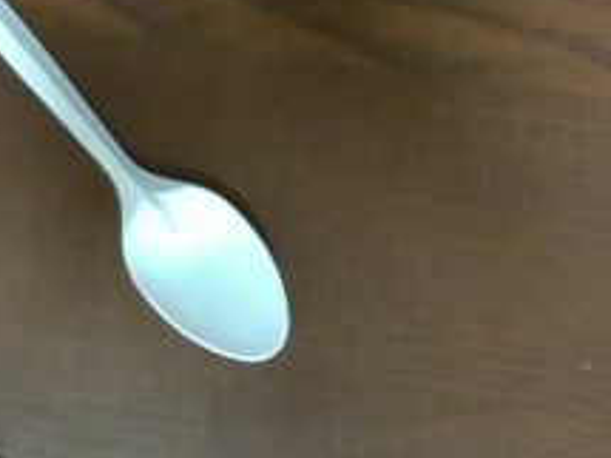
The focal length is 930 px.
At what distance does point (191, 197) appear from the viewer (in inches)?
10.86

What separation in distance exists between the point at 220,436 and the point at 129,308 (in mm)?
48

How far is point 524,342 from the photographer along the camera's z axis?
29.5 centimetres

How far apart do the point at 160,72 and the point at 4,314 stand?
0.088m

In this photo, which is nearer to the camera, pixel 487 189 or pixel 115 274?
pixel 115 274

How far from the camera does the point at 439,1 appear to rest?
30.6 cm

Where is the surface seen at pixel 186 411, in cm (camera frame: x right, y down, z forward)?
(-3.6, 5.5, 27.5)

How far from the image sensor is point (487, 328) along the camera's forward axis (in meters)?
0.294

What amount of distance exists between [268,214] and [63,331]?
0.236 feet

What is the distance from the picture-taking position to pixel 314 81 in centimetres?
29.6

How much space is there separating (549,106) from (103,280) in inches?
5.74

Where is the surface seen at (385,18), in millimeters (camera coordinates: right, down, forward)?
(22, -64, 302)

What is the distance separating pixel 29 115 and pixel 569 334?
6.98 inches

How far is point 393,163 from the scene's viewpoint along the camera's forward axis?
11.66 inches

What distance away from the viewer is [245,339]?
276mm

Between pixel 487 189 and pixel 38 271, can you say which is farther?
pixel 487 189

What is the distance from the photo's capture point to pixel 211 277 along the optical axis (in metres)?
0.275

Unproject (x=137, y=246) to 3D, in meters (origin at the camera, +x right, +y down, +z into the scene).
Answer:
(-0.050, 0.005, 0.274)

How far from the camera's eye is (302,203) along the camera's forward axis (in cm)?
29.0

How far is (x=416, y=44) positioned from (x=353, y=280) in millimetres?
75
